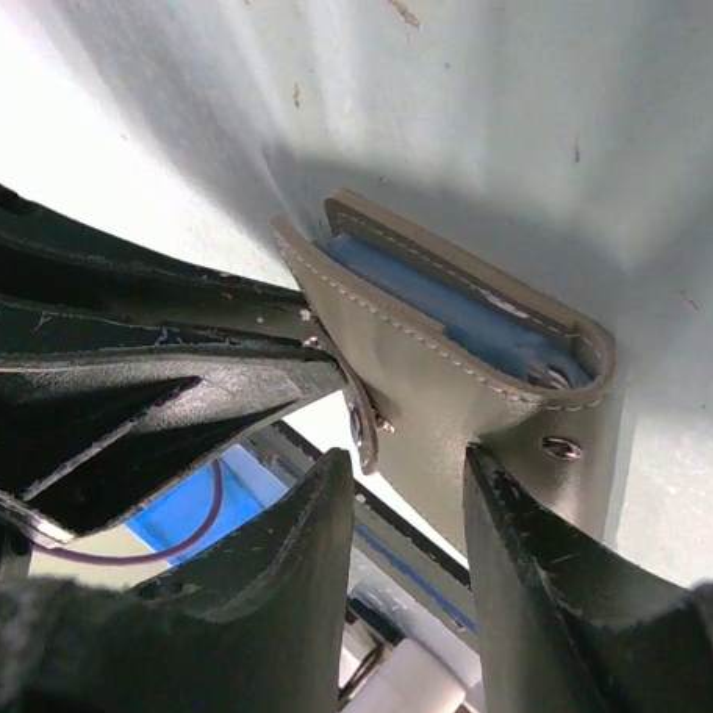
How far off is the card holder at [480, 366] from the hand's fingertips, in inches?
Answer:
1.6
